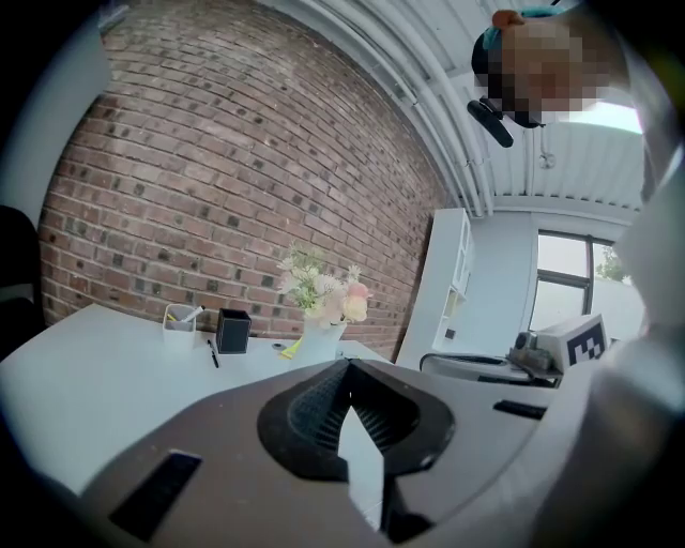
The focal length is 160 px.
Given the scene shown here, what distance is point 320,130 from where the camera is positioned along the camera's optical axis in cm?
60.1

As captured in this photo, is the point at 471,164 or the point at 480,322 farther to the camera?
the point at 480,322

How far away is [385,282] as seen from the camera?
3.419ft

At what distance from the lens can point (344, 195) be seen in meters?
0.744

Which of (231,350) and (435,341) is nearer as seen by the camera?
(231,350)

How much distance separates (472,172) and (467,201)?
42.0cm

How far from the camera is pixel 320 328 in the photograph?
0.247m

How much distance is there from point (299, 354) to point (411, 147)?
5.064ft

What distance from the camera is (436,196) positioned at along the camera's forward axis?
1386 mm

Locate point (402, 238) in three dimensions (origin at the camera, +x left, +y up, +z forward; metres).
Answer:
(-0.413, 0.265, 1.097)

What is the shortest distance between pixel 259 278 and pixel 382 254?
709 mm

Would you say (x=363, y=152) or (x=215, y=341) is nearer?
(x=215, y=341)

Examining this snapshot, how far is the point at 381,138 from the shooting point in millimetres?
839

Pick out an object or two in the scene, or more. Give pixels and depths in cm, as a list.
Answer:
- brick wall (245,162): 46.1 cm

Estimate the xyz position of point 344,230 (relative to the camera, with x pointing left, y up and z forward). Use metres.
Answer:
(0.003, 0.220, 0.777)

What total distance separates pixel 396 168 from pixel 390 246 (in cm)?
55.1

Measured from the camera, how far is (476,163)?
1089mm

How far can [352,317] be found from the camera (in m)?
0.221
